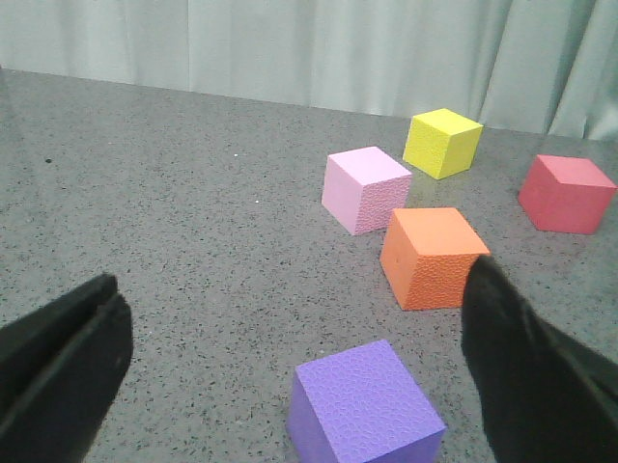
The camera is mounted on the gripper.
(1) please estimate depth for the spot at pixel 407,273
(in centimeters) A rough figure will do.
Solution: 37 centimeters
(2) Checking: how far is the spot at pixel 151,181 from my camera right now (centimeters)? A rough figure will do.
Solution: 51 centimeters
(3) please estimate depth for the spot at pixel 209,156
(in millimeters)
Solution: 567 millimeters
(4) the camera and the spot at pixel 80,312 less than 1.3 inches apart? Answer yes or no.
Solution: no
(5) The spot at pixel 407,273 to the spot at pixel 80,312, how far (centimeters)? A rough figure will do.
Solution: 32 centimeters
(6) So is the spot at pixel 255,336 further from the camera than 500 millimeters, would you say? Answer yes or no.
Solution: no
